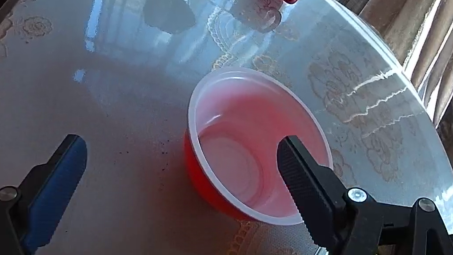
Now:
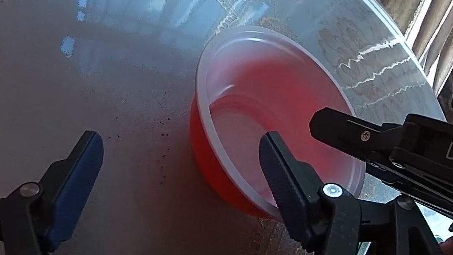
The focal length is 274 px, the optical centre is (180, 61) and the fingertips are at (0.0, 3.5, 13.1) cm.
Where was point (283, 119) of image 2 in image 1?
[266, 145]
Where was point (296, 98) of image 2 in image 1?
[278, 128]
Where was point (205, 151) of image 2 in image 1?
[195, 168]
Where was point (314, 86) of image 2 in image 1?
[294, 119]
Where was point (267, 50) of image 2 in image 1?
[251, 87]
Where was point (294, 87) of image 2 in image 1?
[276, 119]
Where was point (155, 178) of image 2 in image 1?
[155, 187]
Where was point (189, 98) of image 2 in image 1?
[184, 124]
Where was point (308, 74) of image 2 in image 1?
[288, 108]
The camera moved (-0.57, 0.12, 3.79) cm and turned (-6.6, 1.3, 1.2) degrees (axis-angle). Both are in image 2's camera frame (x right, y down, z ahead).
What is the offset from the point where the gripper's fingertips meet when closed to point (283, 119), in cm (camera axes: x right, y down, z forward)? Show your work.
Same point in image 1: (266, 145)
Lens distortion: small
Without the rotation = (266, 145) rotated by (6.6, -1.3, -1.2) degrees = (258, 109)
Disparity in x = 258 - 283 = -25 px
Pixels from centre = 258 - 180 = 78 px
Depth = (focal length * move right - pixels from centre * move ahead) / disparity = (274 * (-0.57) - 78 * 3.79) / (-25) = (-156.18 - 295.62) / (-25) = -451.8 / (-25) = 18.1 cm
Right of the camera: about 7.3 cm
Down from the camera: about 4.2 cm
From the fingertips = (right, down, depth) - fingertips = (7.3, 4.2, 18.1) - (0.0, 3.5, 13.1) = (7.3, 0.7, 5.0) cm
Between the fingers? no
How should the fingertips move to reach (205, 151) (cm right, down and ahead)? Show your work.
Same point in image 1: (195, 168)
Lens distortion: too large to triangulate
Depth: about 11.0 cm
Right of the camera: about 1.0 cm
Down from the camera: about 3.8 cm
From the fingertips = (right, down, depth) - fingertips = (1.0, 3.8, 11.0) - (0.0, 3.5, 13.1) = (1.0, 0.3, -2.1) cm
Between the fingers? yes
